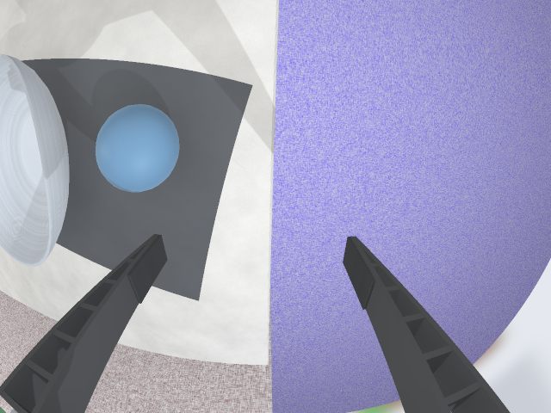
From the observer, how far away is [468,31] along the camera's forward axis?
0.752 meters

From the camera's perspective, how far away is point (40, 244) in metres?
0.144

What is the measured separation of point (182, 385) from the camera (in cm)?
38.2

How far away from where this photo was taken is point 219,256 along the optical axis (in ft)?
0.646

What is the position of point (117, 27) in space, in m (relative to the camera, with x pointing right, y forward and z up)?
(-0.123, 0.113, 0.140)

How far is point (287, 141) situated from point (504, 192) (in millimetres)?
1735

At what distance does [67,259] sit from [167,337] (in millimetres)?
165

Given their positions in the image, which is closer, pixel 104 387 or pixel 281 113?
pixel 104 387

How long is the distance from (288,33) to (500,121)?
58.30 inches

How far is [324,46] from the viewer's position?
2.853ft

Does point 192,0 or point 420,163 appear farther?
point 420,163

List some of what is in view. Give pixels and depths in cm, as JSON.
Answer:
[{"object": "bowl", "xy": [29, 166], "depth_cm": 14.8}, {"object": "ball", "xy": [137, 148], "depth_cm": 10.5}]

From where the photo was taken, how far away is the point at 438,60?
86.0 cm

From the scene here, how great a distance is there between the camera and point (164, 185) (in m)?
0.169

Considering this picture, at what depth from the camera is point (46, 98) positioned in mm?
92

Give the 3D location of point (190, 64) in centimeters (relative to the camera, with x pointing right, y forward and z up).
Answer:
(-5.9, 13.3, 9.8)

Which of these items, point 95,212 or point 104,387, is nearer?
point 95,212

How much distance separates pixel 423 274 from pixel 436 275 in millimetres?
172
